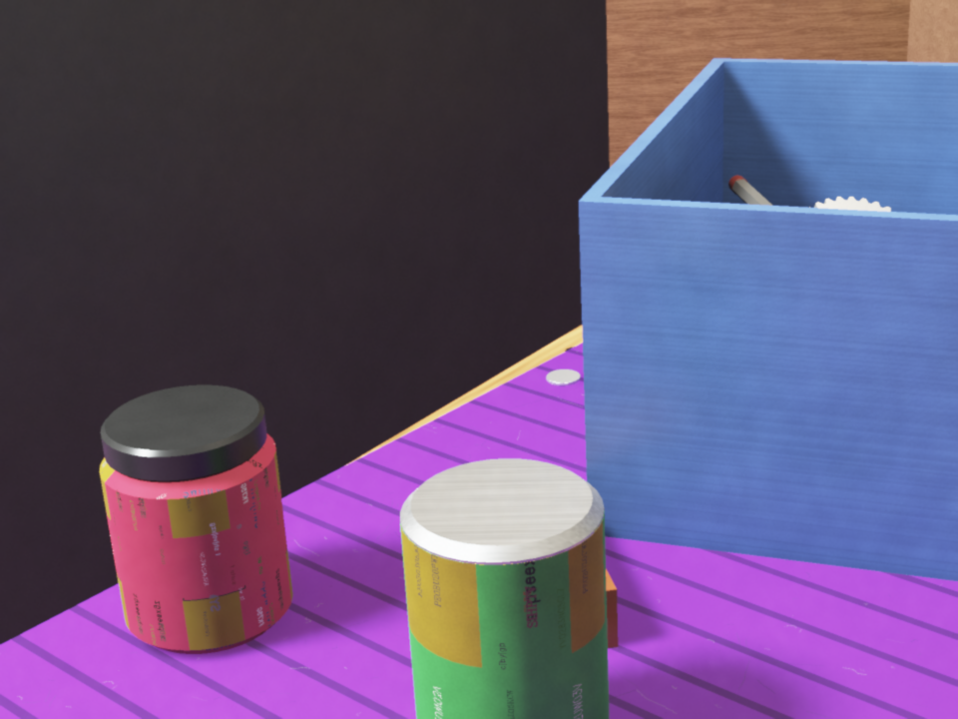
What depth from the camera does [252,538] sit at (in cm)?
64.8

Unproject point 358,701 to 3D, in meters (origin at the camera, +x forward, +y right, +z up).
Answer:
(0.623, -0.050, -0.141)

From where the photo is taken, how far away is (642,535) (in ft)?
2.395

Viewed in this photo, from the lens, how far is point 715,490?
70.7cm

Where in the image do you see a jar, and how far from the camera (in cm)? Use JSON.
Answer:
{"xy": [196, 518], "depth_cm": 63.0}

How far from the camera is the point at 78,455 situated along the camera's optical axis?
1.003m

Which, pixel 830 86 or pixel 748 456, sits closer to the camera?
pixel 748 456

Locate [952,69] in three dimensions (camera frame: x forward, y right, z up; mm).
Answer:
(880, 276, 169)

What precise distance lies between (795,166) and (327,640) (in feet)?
1.464

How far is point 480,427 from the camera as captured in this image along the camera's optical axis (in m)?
0.858

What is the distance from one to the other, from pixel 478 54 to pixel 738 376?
25.77 inches

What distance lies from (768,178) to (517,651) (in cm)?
49.5

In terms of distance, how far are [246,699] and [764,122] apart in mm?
497

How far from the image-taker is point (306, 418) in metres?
1.182

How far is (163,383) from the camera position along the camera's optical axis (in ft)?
3.450

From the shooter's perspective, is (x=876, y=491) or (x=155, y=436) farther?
(x=876, y=491)

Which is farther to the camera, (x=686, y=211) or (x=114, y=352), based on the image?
(x=114, y=352)

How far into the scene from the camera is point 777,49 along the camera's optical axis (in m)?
3.598
